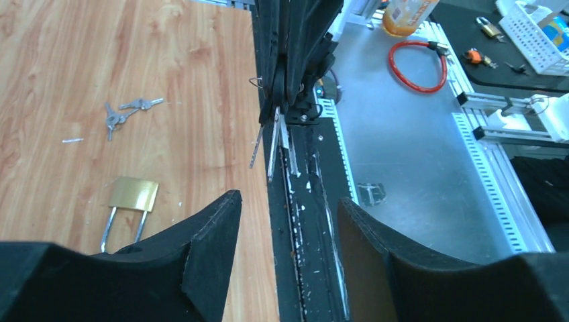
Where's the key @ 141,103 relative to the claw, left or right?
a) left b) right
a
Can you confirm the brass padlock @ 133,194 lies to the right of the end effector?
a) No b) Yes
a
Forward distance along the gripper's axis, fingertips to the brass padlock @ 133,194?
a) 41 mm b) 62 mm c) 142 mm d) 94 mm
c
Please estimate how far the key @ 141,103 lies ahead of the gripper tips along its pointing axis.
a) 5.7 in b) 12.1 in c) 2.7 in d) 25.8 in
b
